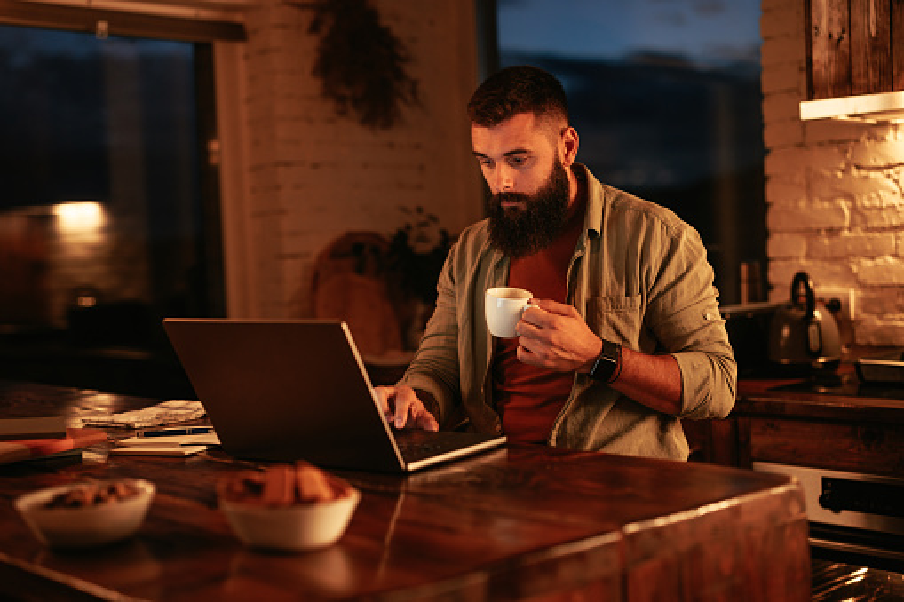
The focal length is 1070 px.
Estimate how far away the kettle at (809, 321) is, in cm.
292.4
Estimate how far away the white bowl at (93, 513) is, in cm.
120.4
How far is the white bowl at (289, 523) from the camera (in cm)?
114.4
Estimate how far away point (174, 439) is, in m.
1.94
